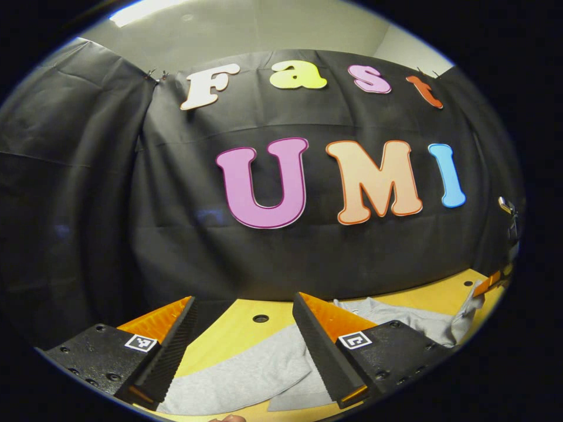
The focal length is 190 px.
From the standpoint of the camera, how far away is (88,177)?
0.342 meters

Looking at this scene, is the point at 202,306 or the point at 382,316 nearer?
the point at 382,316

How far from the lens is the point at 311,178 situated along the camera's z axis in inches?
23.60

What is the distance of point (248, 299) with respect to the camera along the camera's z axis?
0.633 meters

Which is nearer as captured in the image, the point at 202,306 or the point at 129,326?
the point at 129,326

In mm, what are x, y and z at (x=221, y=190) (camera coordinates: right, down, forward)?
(-205, -83, 624)

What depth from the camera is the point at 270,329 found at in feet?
1.442

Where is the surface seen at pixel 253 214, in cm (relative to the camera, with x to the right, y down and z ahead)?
(-9.3, 1.4, 61.0)

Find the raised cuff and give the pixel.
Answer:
(467,302)

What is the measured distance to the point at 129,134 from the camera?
0.525 meters

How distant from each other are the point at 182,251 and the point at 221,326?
1.128 ft

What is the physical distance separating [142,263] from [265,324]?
0.538 metres

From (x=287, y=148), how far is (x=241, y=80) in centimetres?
48.7

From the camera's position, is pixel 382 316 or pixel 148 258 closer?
pixel 382 316

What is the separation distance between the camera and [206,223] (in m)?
0.624

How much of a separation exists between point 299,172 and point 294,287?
0.438 m

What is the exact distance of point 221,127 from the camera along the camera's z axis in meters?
0.624

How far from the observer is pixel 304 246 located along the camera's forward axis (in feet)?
1.986
